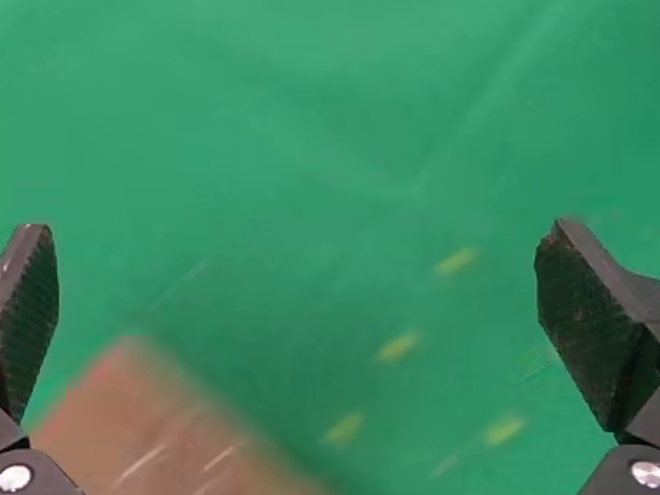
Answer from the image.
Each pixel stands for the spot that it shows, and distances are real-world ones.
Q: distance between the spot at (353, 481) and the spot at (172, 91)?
26.6 centimeters.
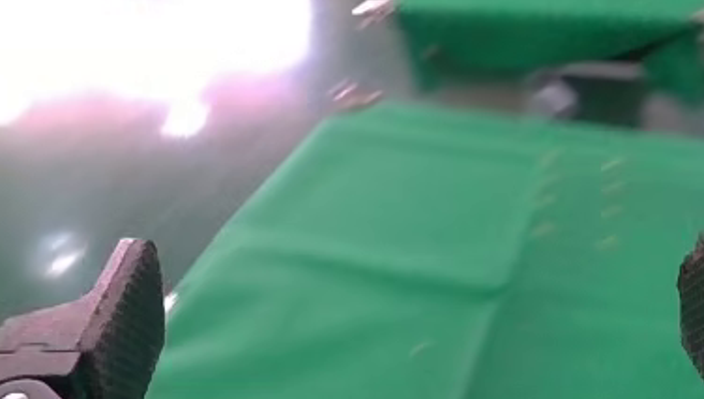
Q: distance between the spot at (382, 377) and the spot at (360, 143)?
40.5 centimeters.
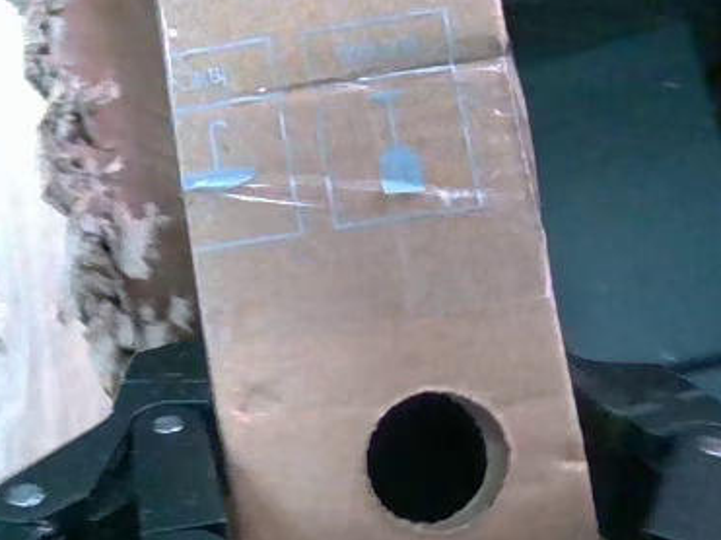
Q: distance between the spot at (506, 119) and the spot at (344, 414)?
5.0 centimeters.
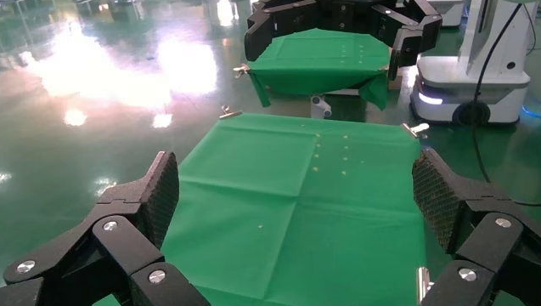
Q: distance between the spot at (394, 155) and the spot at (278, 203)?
36.6 centimeters.
